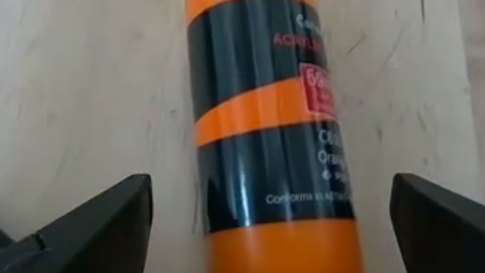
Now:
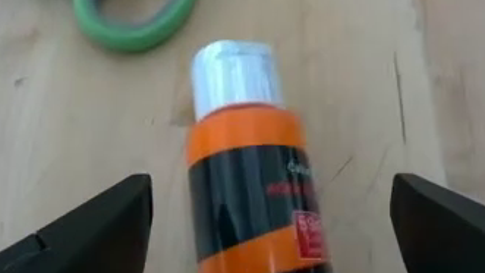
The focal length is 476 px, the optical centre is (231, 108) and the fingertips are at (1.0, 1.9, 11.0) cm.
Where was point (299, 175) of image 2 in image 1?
[308, 30]
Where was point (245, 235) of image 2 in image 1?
[248, 86]
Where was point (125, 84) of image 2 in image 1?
out of view
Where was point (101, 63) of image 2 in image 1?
out of view
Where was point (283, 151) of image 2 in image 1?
[291, 4]
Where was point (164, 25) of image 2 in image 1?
out of view
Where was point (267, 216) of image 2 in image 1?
[272, 67]
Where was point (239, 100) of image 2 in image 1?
out of view
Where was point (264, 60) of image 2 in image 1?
out of view
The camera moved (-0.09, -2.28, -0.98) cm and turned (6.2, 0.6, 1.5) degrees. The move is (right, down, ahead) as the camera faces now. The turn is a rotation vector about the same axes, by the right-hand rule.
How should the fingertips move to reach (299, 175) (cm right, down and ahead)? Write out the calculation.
Match in image 1: (308, 30)
Lens distortion: small
Corrected for the turn = (308, 30) rotated by (-6.2, -0.6, -1.5) degrees = (301, 80)
Parallax in y = 80 - 175 = -95 px
Pixels from centre = 80 - 108 = -28 px
Depth = (focal length × move down - pixels from centre × move ahead) / parallax = (476 × (-2.28) - (-28) × (-0.98)) / (-95) = (-1085.28 - 27.44) / (-95) = -1112.72 / (-95) = 11.7 cm
Right of the camera = (x - centre x) × depth / focal length = (299 - 231) × 11.7 / 476 = 1.7 cm
Down from the camera = (y - centre y) × depth / focal length = (175 - 108) × 11.7 / 476 = 1.6 cm
From the fingertips = (right, down, depth) - fingertips = (1.7, 1.6, 11.7) - (1.0, 1.9, 11.0) = (0.7, -0.3, 0.7) cm
Between the fingers? maybe
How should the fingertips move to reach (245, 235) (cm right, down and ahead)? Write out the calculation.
Match in image 1: (248, 86)
Lens distortion: small
Corrected for the turn = (248, 86) rotated by (-6.2, -0.6, -1.5) degrees = (243, 137)
Parallax in y = 137 - 235 = -98 px
Pixels from centre = 137 - 108 = 29 px
Depth = (focal length × move down - pixels from centre × move ahead) / parallax = (476 × (-2.28) - 29 × (-0.98)) / (-98) = (-1085.28 - (-28.42)) / (-98) = -1056.86 / (-98) = 10.8 cm
Right of the camera = (x - centre x) × depth / focal length = (245 - 231) × 10.8 / 476 = 0.3 cm
Down from the camera = (y - centre y) × depth / focal length = (235 - 108) × 10.8 / 476 = 2.9 cm
From the fingertips = (right, down, depth) - fingertips = (0.3, 2.9, 10.8) - (1.0, 1.9, 11.0) = (-0.7, 1.0, -0.2) cm
Between the fingers? yes
